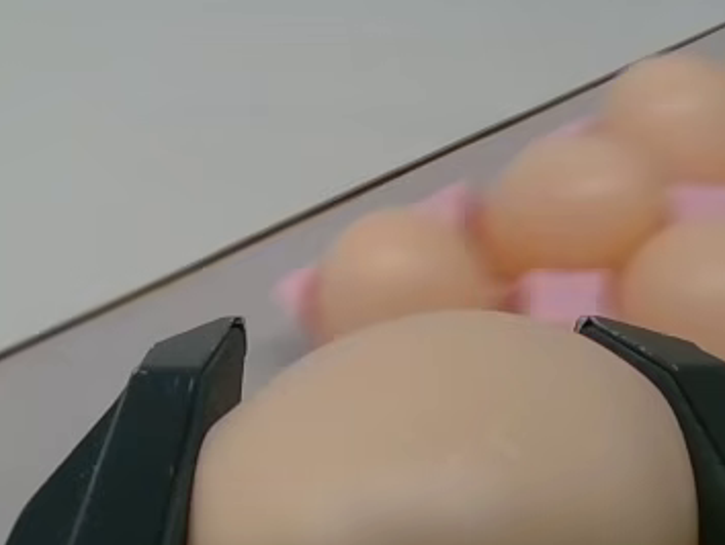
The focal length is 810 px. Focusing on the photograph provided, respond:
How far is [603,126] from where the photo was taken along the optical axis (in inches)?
8.11

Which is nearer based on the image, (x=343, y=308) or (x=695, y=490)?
(x=695, y=490)

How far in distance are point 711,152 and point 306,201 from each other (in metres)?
0.111

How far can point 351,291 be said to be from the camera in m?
0.157

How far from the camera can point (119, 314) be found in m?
0.208

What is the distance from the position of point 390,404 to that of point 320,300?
3.70 inches

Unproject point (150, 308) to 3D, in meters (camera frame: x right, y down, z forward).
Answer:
(-0.056, 0.009, 0.210)

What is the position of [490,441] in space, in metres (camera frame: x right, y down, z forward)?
(0.010, 0.014, 0.066)

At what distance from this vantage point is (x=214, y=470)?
0.068 m

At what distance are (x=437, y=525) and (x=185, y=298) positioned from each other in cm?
16.0

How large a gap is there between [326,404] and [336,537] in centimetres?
1.2

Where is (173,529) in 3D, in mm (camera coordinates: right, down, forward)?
(-15, 20, 62)

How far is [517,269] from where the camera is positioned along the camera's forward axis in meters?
0.175

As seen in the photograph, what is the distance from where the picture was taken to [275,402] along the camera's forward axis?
7.2 cm

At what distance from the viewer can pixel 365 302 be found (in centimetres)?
15.6

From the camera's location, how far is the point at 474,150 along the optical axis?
0.859 ft

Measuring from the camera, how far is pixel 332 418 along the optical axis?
6.8 cm

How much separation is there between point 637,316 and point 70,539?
0.118 m

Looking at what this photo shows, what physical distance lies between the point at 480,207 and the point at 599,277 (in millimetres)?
33
